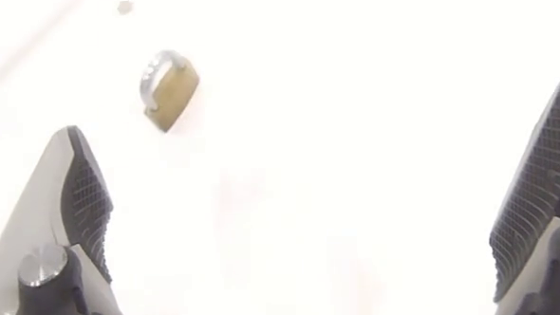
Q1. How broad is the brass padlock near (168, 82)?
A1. about 3.4 centimetres

